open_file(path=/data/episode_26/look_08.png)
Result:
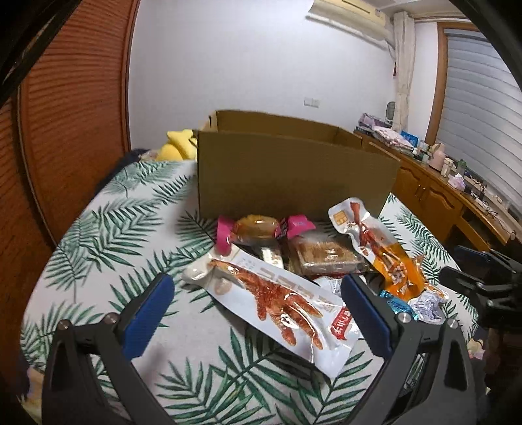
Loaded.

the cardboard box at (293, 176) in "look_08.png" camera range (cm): 25.0
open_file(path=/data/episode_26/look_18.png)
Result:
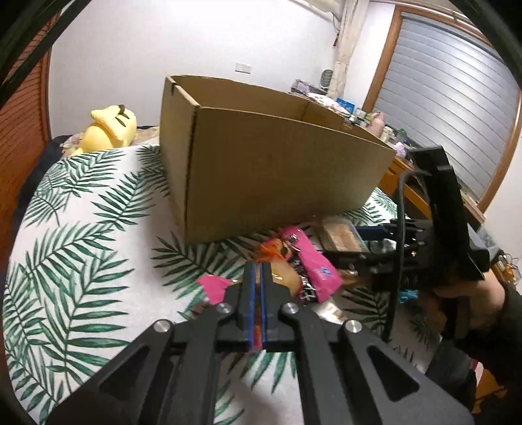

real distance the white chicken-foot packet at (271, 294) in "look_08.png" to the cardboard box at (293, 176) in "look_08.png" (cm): 15.0
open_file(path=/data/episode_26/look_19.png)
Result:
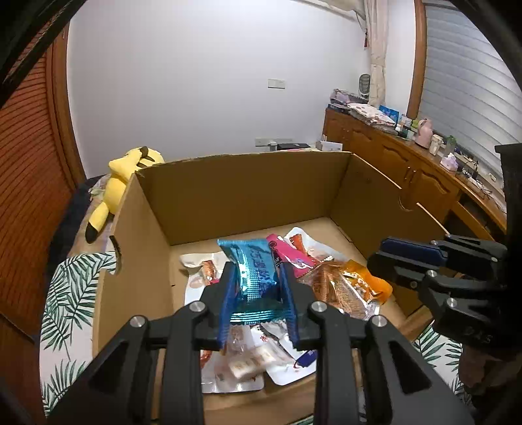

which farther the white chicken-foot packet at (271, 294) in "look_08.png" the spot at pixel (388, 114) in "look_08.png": spot at pixel (388, 114) in "look_08.png"
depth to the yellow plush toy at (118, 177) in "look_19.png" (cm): 60.0
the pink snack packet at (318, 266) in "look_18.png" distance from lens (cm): 16.5
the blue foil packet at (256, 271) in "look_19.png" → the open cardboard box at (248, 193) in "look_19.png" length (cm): 16.2
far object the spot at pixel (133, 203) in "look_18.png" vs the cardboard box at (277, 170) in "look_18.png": spot at pixel (133, 203) in "look_18.png"
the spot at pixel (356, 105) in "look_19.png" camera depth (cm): 144.3
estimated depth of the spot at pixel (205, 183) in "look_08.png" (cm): 24.2
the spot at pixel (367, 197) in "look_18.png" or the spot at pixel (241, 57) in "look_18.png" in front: spot at pixel (367, 197) in "look_18.png"
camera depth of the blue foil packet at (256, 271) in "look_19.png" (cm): 11.4
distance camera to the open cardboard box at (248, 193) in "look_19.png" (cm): 26.2
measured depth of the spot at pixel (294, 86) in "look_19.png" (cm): 162.8
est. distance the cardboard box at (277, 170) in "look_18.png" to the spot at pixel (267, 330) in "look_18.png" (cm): 12.0
